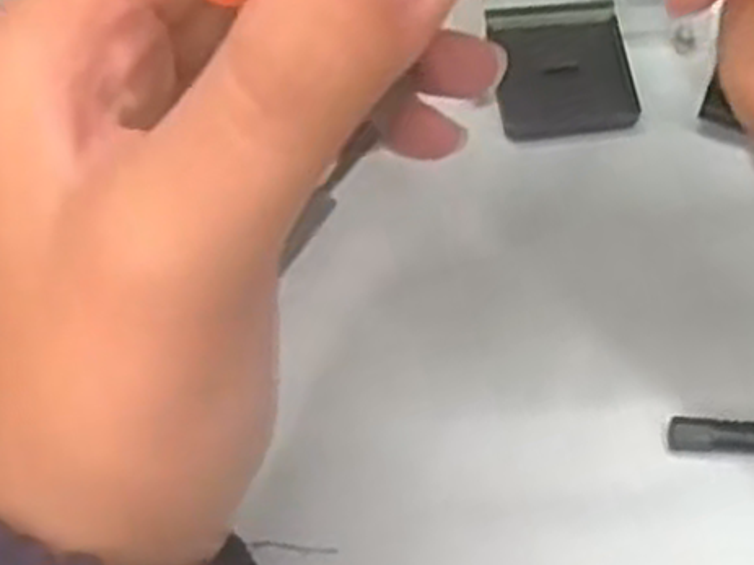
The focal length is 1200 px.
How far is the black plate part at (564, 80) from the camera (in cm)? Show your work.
Opposite edges: (496, 94), (632, 74)
Physical span ≈ 3.8 cm
Span in the image = √((632 − 496)² + (94 − 74)²) = 137 px
Depth = focal length × physical span / span in the image = 1200 × 3.8 / 137 = 33.3 cm
